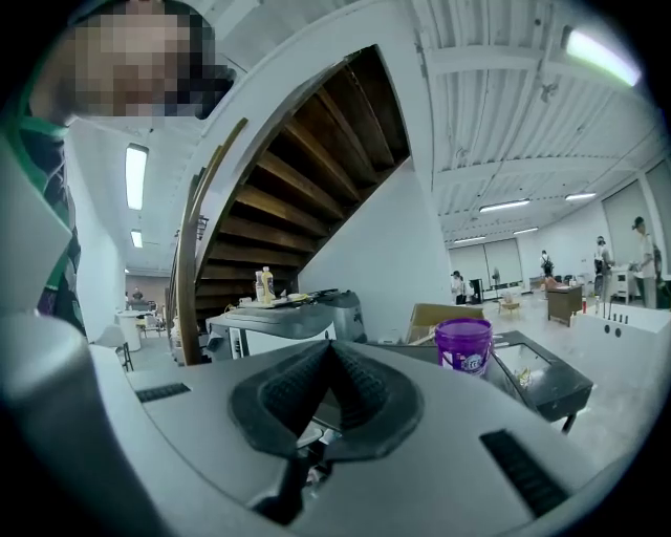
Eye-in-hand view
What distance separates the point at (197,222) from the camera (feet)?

~4.1 feet

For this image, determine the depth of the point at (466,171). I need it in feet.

~5.9 feet

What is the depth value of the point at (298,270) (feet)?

~7.2 feet

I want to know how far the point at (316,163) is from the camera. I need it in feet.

~3.6 feet

